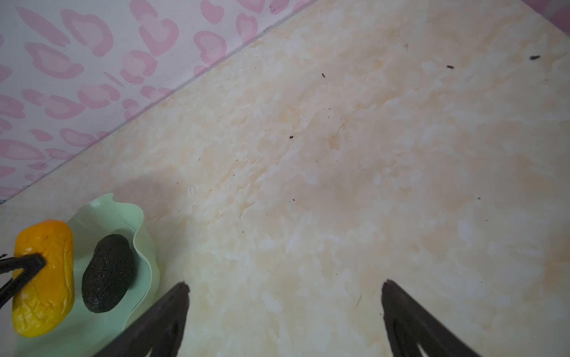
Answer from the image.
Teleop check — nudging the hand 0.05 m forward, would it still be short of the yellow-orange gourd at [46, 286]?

yep

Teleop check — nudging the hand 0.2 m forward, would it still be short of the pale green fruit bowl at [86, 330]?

nope

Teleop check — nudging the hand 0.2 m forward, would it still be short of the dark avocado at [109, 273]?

nope

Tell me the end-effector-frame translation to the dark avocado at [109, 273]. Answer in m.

The hand-frame displacement from the fingertips to the dark avocado at [109, 273] is 0.216 m left, 0.125 m down and 0.115 m forward.

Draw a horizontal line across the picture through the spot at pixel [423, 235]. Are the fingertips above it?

Nope.

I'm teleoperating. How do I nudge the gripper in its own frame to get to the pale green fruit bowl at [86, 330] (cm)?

Shift 26.8 cm left, 20.9 cm down and 9.8 cm forward.

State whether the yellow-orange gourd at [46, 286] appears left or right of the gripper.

left

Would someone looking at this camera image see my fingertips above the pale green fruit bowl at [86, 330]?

Yep.

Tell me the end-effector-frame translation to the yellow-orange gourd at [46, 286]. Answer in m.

Measured from the fingertips in the end effector's frame, the yellow-orange gourd at [46, 286] lies 0.251 m left, 0.105 m down and 0.083 m forward.

